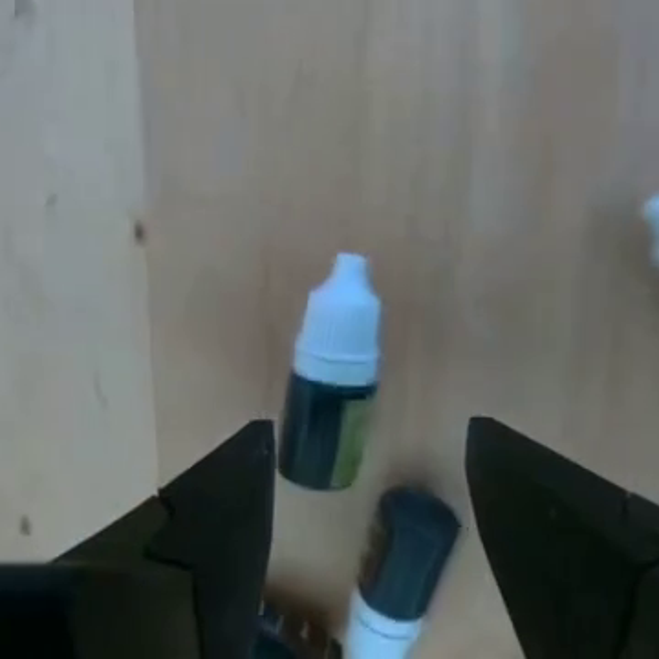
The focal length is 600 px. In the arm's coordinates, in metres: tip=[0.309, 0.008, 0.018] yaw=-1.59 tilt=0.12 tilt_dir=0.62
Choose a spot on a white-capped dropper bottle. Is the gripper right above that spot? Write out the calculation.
White-capped dropper bottle: at (335, 374)
Going straight down, the gripper lands at: (366, 417)
Offset right in the picture ~ -0.006 m
Offset up in the picture ~ 0.009 m
Picture right, in the arm's axes = (cos(yaw), sin(yaw)) = (cos(-1.59), sin(-1.59)) = (-0.019, -1.000)
Picture up, in the arm's axes = (-sin(yaw), cos(yaw)) = (1.000, -0.019)
Move = offset right * picture right + offset up * picture up = -0.006 * (-0.019, -1.000) + 0.009 * (1.000, -0.019) = (0.009, 0.006) m
Goal = tip + move = (0.309, 0.008) + (0.009, 0.006) = (0.318, 0.014) m
Distance to move = sqrt(0.009**2 + 0.006**2) = 0.011 m
Lined up (within 0.02 m)? 0.011 < 0.02, so yes
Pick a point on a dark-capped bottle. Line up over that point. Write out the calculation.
Dark-capped bottle: at (398, 566)
Going straight down, the gripper lands at: (366, 417)
Offset right in the picture ~ 0.008 m
Offset up in the picture ~ -0.036 m
Picture right, in the arm's axes = (cos(yaw), sin(yaw)) = (cos(-1.59), sin(-1.59)) = (-0.019, -1.000)
Picture up, in the arm's axes = (-sin(yaw), cos(yaw)) = (1.000, -0.019)
Move = offset right * picture right + offset up * picture up = 0.008 * (-0.019, -1.000) + (-0.036) * (1.000, -0.019) = (-0.036, -0.007) m
Goal = tip + move = (0.309, 0.008) + (-0.036, -0.007) = (0.273, 0.001) m
Distance to move = sqrt((-0.036)**2 + (-0.007)**2) = 0.037 m
Already lined up (within 0.02 m)? 0.037 >= 0.02, so no
